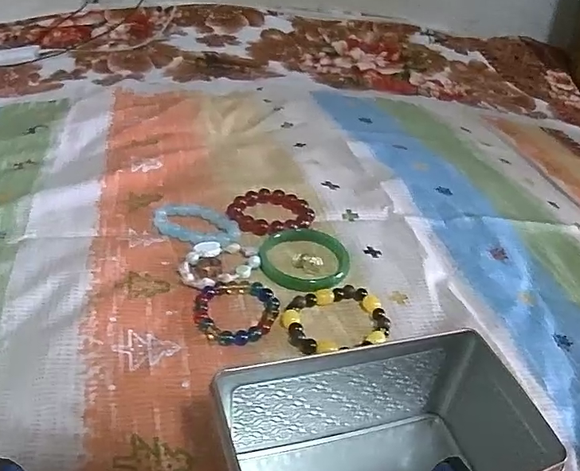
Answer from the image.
- From where the camera stands, is pixel column 423, row 418 or the flowered sheet at pixel column 300, row 51 closer?
[A] the flowered sheet at pixel column 300, row 51
[B] pixel column 423, row 418
- [B]
- Find the distance between pixel column 558, row 257 and the camera.
[A] 100.5 cm
[B] 47.6 cm
- [B]
- Of the two, pixel column 190, row 289 and pixel column 76, row 122, which one is farther back?
[A] pixel column 76, row 122
[B] pixel column 190, row 289
- [A]
- how far is it pixel column 190, row 289 to the flowered sheet at pixel column 300, row 51
[A] 74.5 cm
[B] 144.7 cm
[C] 38.3 cm
- [A]
- How far away from the viewer does pixel column 385, row 298 sit?
[A] 36.7 cm
[B] 18.2 cm
- [A]
- So how far away from us is pixel column 270, row 69 in this picture?
[A] 397.0 cm
[B] 87.4 cm
[C] 41.0 cm
[D] 186.3 cm
- [B]
- Range to pixel column 45, row 402?
[A] 10.9 cm
[B] 111.8 cm
[C] 51.5 cm
[D] 23.7 cm
- [D]
